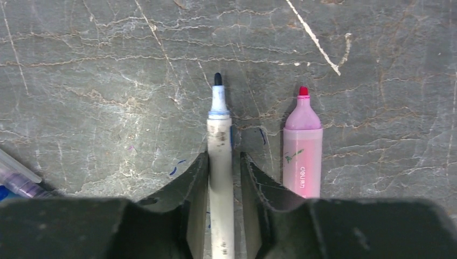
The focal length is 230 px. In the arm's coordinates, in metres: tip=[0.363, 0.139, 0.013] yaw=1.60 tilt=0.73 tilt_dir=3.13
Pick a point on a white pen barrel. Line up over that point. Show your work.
White pen barrel: at (220, 135)
Going straight down, the gripper lands at: (224, 156)
Gap right in the image: about -0.004 m
Gap up in the image: about 0.017 m
Image right, in the arm's axes = (cos(yaw), sin(yaw)) = (cos(1.60), sin(1.60)) = (-0.029, 1.000)
Image up, in the arm's axes = (-sin(yaw), cos(yaw)) = (-1.000, -0.029)
Move = gap right * image right + gap up * image up = -0.004 * (-0.029, 1.000) + 0.017 * (-1.000, -0.029) = (-0.017, -0.004) m
Goal = tip + move = (0.363, 0.139) + (-0.017, -0.004) = (0.346, 0.135) m
Distance to move = sqrt((-0.017)^2 + (-0.004)^2) = 0.017 m
Lined up before the move (within 0.02 m)? 0.017 < 0.02, so yes
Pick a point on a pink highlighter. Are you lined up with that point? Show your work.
Pink highlighter: at (303, 145)
Going straight down, the gripper lands at: (224, 156)
Gap right in the image: about 0.046 m
Gap up in the image: about 0.010 m
Image right, in the arm's axes = (cos(yaw), sin(yaw)) = (cos(1.60), sin(1.60)) = (-0.029, 1.000)
Image up, in the arm's axes = (-sin(yaw), cos(yaw)) = (-1.000, -0.029)
Move = gap right * image right + gap up * image up = 0.046 * (-0.029, 1.000) + 0.010 * (-1.000, -0.029) = (-0.011, 0.046) m
Goal = tip + move = (0.363, 0.139) + (-0.011, 0.046) = (0.352, 0.185) m
Distance to move = sqrt((-0.011)^2 + 0.046^2) = 0.047 m
Lined up (within 0.02 m)? 0.047 >= 0.02, so no
